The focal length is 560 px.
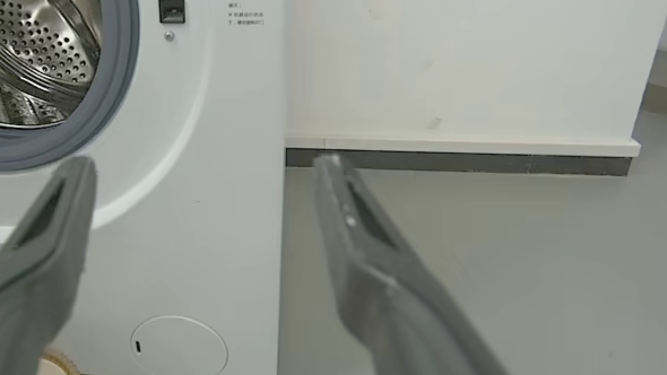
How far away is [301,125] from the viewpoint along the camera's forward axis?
113.2cm

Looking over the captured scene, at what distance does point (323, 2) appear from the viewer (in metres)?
1.01

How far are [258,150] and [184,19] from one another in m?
0.13

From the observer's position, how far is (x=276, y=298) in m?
0.60

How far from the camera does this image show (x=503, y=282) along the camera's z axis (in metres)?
0.94

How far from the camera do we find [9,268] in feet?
0.25

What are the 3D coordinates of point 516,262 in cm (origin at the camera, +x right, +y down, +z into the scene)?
(27.9, 11.5, 98.4)

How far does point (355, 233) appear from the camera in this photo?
0.09 m

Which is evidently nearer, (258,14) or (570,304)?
(258,14)

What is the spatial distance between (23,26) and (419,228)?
29.58 inches

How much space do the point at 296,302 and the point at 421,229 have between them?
285mm

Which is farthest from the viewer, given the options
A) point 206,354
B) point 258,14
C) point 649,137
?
point 649,137

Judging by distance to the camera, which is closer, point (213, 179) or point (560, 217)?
point (213, 179)

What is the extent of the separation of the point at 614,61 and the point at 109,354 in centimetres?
98.7

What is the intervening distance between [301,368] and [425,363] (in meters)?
0.71

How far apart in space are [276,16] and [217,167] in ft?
0.50

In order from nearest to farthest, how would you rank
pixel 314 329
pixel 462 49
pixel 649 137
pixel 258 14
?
pixel 258 14
pixel 314 329
pixel 462 49
pixel 649 137

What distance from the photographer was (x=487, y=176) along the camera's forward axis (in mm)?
1213

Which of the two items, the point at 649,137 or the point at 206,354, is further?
the point at 649,137

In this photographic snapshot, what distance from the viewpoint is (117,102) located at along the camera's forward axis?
0.49 m

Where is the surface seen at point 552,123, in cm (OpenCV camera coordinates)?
(40.1, -12.5, 116.9)

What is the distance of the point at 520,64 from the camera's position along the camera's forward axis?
1.10 meters

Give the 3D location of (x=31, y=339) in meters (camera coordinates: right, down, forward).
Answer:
(-0.043, 0.022, 0.074)
